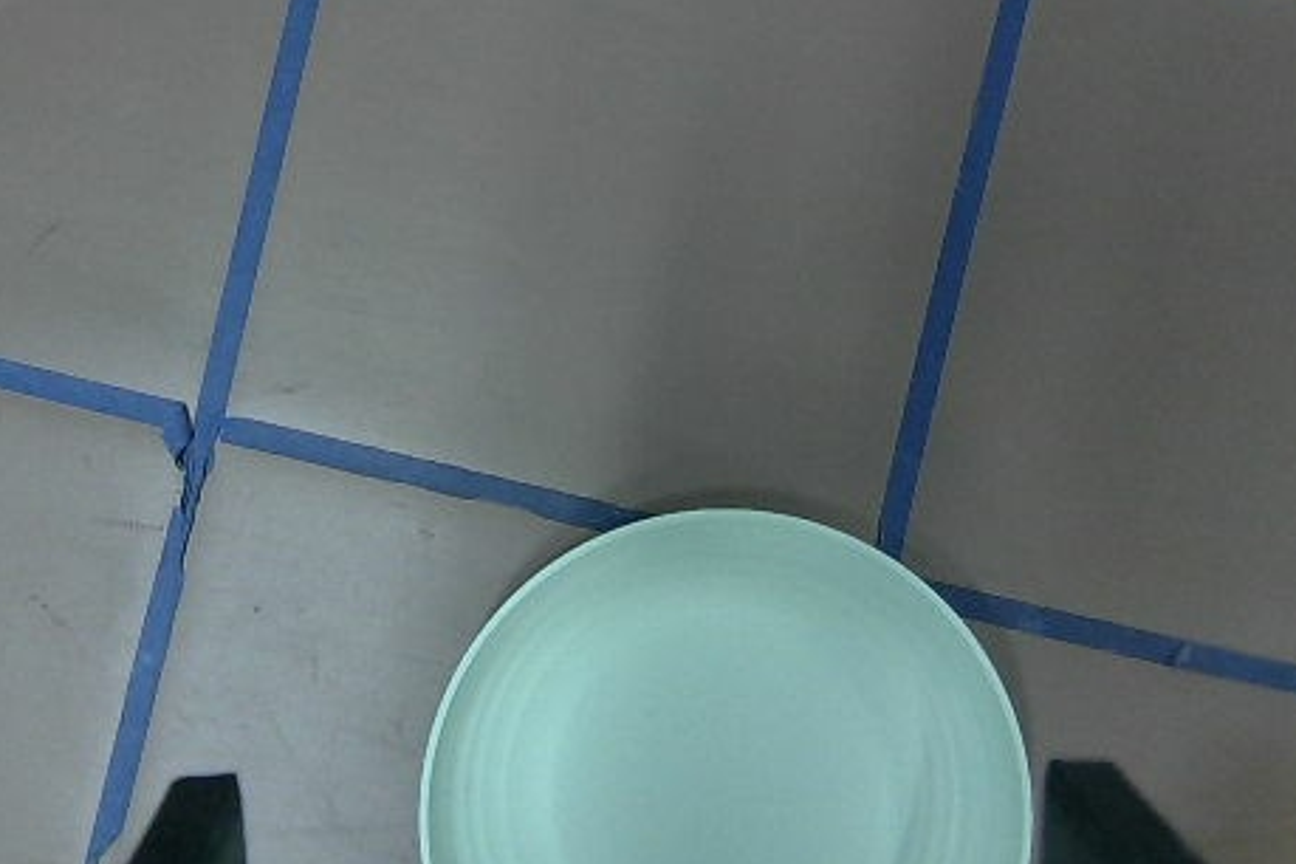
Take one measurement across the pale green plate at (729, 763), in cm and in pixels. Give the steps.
Physical size ~ 19.5 cm
Edge pixels: (427, 760), (1023, 760)
Size in pixels = 1023 - 427 = 596 px
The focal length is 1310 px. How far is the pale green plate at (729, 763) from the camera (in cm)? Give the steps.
Distance = focal length * physical size / size in pixels = 1310 * 19.5 / 596 = 42.9 cm
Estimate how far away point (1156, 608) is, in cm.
45.6
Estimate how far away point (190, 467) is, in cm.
45.5
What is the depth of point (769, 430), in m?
0.457
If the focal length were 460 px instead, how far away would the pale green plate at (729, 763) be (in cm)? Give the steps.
Distance = focal length * physical size / size in pixels = 460 * 19.5 / 596 = 15.1 cm
